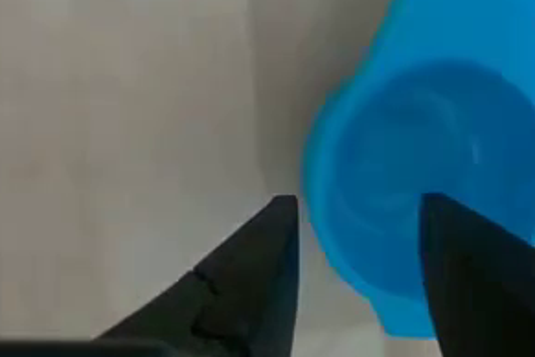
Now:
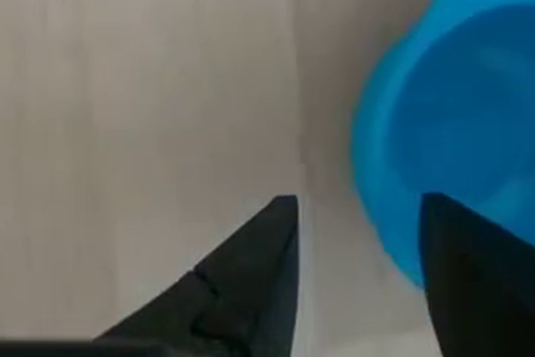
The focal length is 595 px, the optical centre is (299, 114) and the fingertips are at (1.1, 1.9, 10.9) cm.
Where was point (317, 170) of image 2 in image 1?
[274, 187]
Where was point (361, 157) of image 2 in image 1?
[311, 178]
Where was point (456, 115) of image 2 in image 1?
[391, 144]
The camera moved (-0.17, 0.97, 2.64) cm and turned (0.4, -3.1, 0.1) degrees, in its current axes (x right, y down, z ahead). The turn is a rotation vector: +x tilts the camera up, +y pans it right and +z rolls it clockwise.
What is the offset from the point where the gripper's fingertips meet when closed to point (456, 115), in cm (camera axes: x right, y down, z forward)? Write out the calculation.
In image 1: (391, 144)
Lens distortion: small
With the camera's turn undone = (391, 144) rotated by (-0.4, 3.1, -0.1) degrees = (424, 148)
Disparity in y = 148 − 115 = 33 px
Pixels from centre = 148 − 114 = 34 px
Depth = (focal length × move down − pixels from centre × move ahead) ÷ disparity = (595 × 0.97 − 34 × 2.64) ÷ 33 = (577.15 − 89.76) ÷ 33 = 487.39 ÷ 33 = 14.8 cm
Right of the camera = (x − centre x) × depth ÷ focal length = (456 − 299) × 14.8 ÷ 595 = 3.9 cm
Down from the camera = (y − centre y) × depth ÷ focal length = (115 − 114) × 14.8 ÷ 595 = 0.0 cm
From the fingertips = (right, down, depth) − fingertips = (3.9, 0.0, 14.8) − (1.1, 1.9, 10.9) = (2.8, -1.9, 3.9) cm
Between the fingers? no
